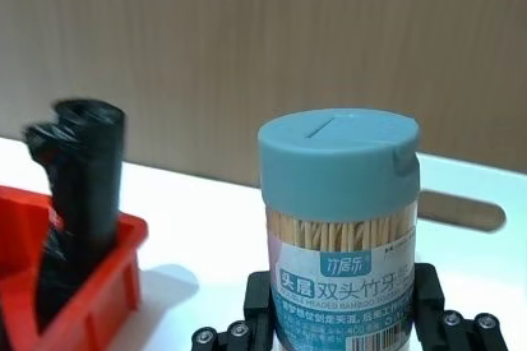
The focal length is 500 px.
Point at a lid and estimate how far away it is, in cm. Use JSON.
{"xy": [334, 166], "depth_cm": 11.9}
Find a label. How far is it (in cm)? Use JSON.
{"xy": [342, 301], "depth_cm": 13.1}
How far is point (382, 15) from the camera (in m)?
0.43
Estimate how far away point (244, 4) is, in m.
0.45
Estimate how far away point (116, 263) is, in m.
0.33
